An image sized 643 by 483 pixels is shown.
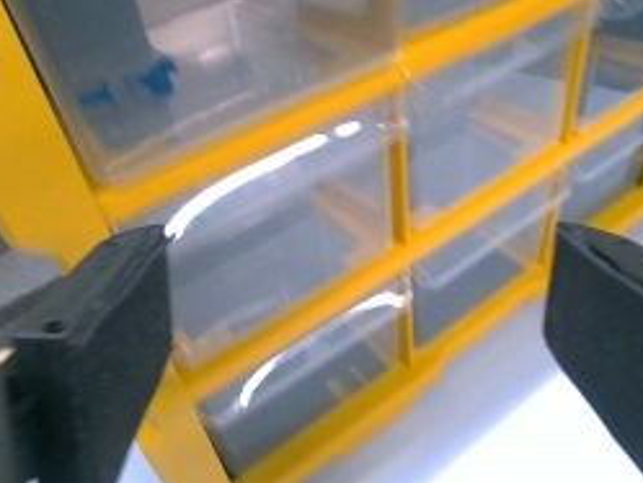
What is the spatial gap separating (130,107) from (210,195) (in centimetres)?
3.9

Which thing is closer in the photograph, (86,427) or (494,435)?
(86,427)

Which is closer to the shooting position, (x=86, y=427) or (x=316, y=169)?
(x=86, y=427)

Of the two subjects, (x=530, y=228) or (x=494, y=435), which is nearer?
(x=494, y=435)

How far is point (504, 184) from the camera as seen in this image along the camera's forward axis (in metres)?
0.295

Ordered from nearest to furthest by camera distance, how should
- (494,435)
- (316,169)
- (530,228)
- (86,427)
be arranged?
(86,427) < (316,169) < (494,435) < (530,228)

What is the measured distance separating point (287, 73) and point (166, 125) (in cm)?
4.4

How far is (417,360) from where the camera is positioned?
0.330 metres

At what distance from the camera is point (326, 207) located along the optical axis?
229 mm

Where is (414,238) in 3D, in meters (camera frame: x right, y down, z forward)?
(0.044, -0.001, 0.270)

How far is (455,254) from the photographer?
287mm

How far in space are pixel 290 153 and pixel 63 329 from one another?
0.433 ft

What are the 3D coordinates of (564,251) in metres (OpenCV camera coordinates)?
(0.040, 0.002, 0.095)

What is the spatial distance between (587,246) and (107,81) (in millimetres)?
121

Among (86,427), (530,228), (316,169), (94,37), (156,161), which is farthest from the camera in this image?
(530,228)

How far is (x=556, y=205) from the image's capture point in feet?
1.126

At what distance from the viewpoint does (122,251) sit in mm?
88

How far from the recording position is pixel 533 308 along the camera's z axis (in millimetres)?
378

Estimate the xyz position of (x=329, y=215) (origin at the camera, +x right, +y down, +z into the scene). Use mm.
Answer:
(3, -11, 232)

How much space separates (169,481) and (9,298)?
4.328ft

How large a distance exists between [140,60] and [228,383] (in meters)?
0.137

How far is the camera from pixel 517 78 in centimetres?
26.7

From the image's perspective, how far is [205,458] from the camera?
240 millimetres
